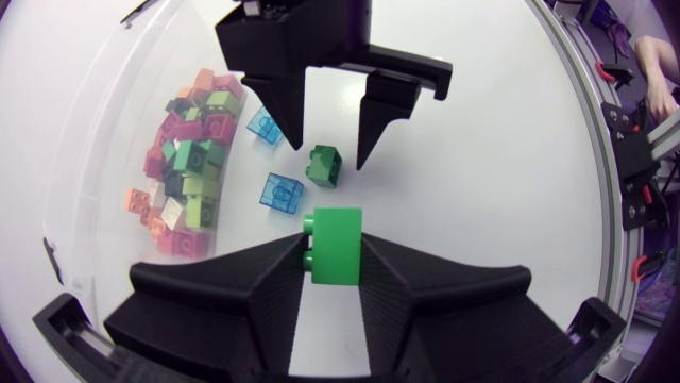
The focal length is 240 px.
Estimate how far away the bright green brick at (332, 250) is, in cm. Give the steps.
Physical size ≈ 3.3 cm
Endpoints: (332, 206), (332, 284)
Size in the image = 284 - 206 = 78 px
Depth = focal length × physical size / size in the image = 240 × 3.3 / 78 = 10.2 cm
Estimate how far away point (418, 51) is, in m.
0.26
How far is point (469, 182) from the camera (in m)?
0.20
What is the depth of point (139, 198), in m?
0.14
